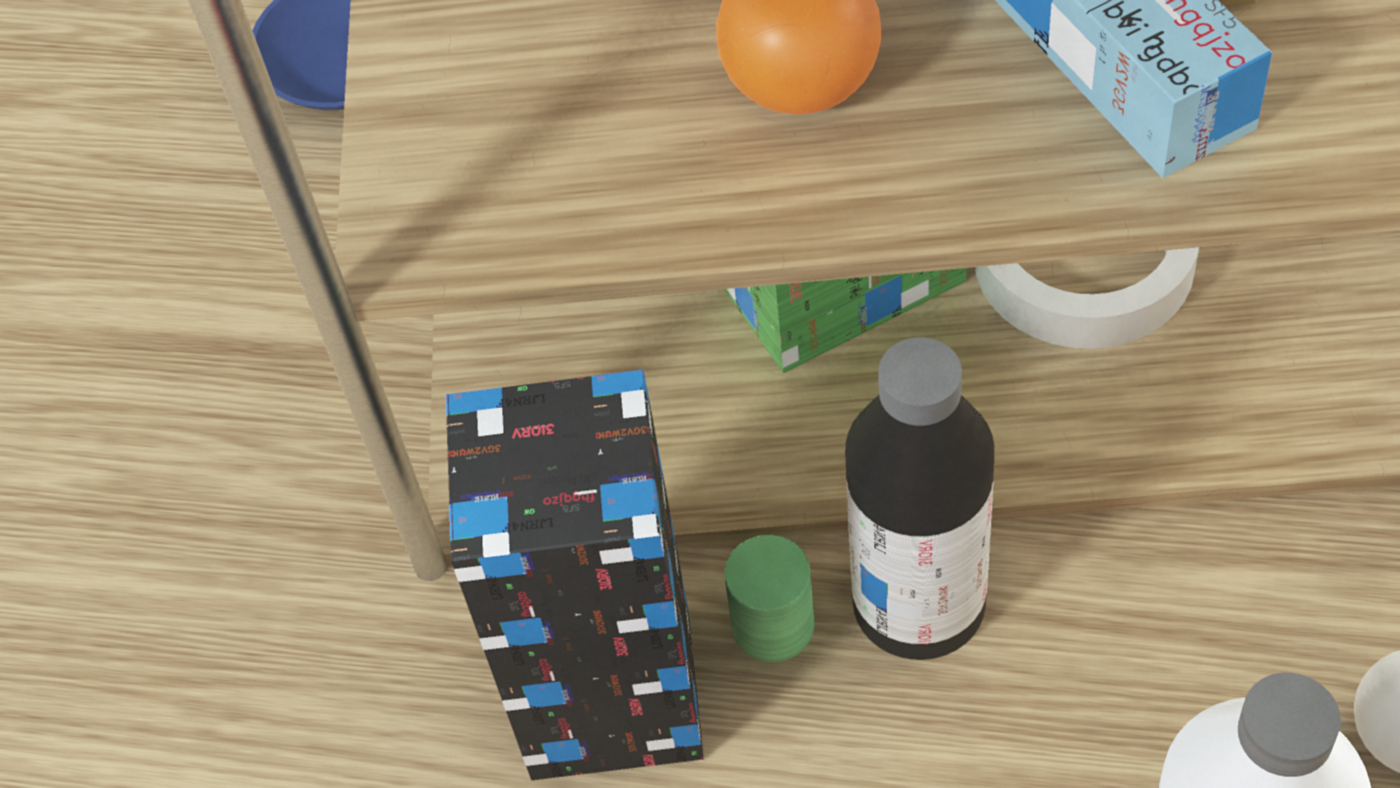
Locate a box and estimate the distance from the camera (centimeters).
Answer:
(574, 572), 74.5 centimeters

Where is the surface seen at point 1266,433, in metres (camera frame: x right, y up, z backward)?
(0.248, -0.017, -0.937)

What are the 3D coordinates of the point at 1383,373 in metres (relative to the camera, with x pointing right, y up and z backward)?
(0.304, 0.009, -0.949)

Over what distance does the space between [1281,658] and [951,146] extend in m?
0.264

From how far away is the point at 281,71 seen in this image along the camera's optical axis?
43.61 inches

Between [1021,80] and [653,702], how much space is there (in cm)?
27.9

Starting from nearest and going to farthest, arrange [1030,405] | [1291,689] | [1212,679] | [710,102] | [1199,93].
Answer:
[1291,689] → [1199,93] → [710,102] → [1212,679] → [1030,405]

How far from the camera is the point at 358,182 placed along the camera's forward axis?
817mm

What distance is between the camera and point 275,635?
93.3cm

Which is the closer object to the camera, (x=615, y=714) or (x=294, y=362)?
(x=615, y=714)

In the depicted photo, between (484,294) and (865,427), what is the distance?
15.1 centimetres

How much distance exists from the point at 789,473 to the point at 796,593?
0.293 feet

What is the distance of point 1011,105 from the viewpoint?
2.664 feet

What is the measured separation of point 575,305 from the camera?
1.007 m

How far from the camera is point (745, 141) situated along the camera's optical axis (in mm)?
813

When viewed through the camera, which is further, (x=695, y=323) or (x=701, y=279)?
(x=695, y=323)

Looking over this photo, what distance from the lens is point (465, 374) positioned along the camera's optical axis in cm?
99.0

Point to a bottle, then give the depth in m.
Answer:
(919, 505), 0.798 m

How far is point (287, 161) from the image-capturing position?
70.8 cm
